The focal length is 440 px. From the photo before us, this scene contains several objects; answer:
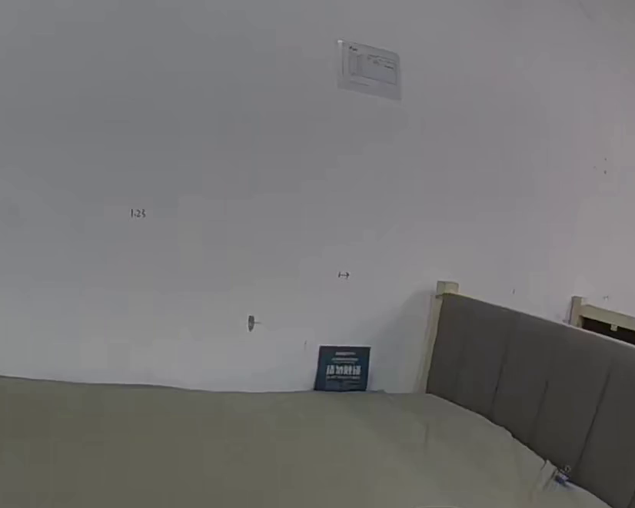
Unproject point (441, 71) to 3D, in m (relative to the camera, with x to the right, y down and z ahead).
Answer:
(0.459, -0.607, 1.429)

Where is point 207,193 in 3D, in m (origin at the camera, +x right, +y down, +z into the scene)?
(-0.288, -0.166, 1.148)

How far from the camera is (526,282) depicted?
5.292 ft

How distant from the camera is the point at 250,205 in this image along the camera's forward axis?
3.919 ft

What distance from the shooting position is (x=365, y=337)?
4.442ft

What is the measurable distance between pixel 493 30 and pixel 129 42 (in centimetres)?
132.4

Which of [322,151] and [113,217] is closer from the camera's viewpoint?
[113,217]

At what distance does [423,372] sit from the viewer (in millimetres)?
1387

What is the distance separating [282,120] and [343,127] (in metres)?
0.189

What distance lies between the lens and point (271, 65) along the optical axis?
1.202 meters

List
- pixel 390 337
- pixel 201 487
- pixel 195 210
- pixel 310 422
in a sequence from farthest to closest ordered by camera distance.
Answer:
1. pixel 390 337
2. pixel 195 210
3. pixel 310 422
4. pixel 201 487

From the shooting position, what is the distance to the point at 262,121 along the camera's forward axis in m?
1.197

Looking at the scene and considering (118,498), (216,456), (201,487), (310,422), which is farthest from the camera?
(310,422)

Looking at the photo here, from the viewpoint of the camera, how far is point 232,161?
3.837 ft

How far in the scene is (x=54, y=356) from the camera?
3.274 feet

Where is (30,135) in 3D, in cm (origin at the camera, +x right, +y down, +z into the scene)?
(-72.9, -33.9, 95.5)

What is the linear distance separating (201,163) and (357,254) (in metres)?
0.527

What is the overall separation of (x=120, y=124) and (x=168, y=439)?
2.649 ft

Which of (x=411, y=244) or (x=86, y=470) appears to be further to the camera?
(x=411, y=244)

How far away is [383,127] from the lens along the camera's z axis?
1.345m

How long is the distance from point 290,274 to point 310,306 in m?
0.112

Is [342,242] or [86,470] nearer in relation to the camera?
[86,470]

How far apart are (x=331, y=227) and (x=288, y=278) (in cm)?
19.6
